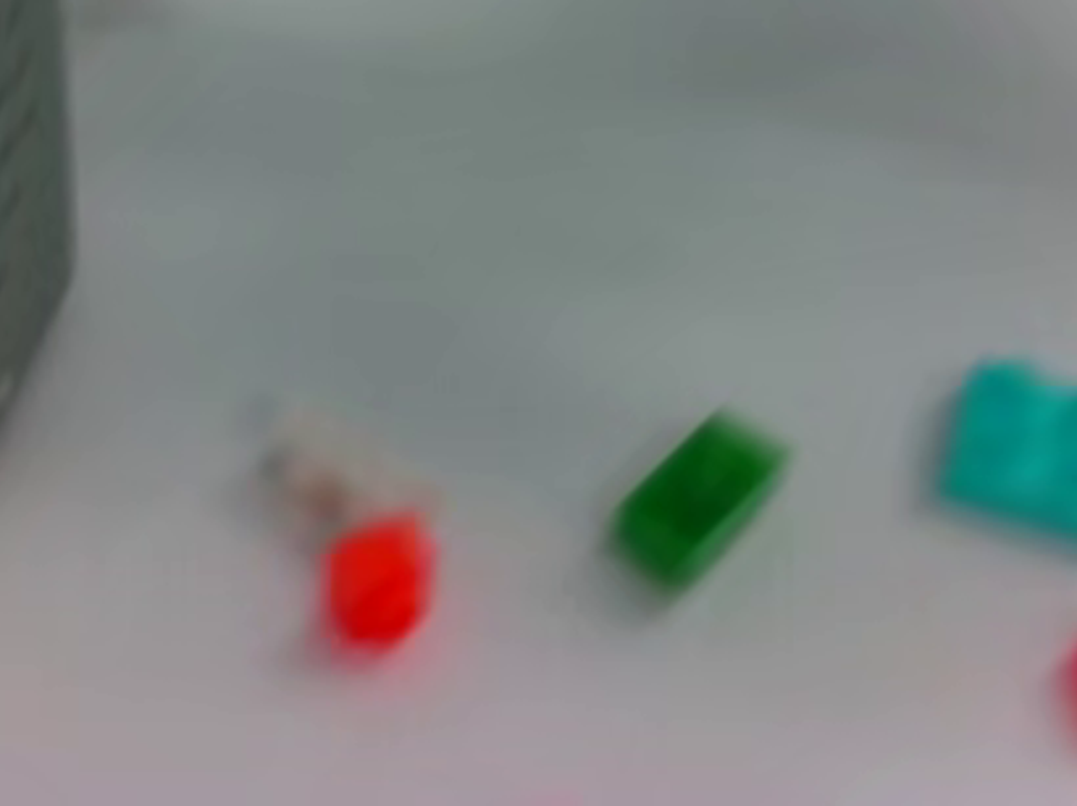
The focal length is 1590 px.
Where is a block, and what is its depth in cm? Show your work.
Location: (692, 505)
Edge pixels: (640, 567), (753, 429)
Size in pixels = √((753 − 640)² + (567 − 429)²) = 178 px
True size ≈ 3.4 cm
Depth = focal length × true size / size in pixels = 1590 × 3.4 / 178 = 30.4 cm
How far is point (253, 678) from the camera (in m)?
0.27
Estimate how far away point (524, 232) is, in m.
0.35
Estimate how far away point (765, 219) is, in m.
0.36
